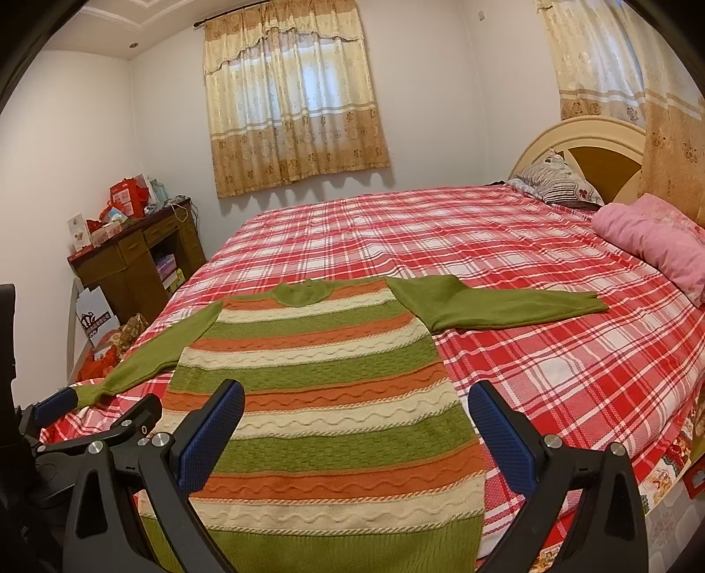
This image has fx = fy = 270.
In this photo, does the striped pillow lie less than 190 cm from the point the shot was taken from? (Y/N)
Y
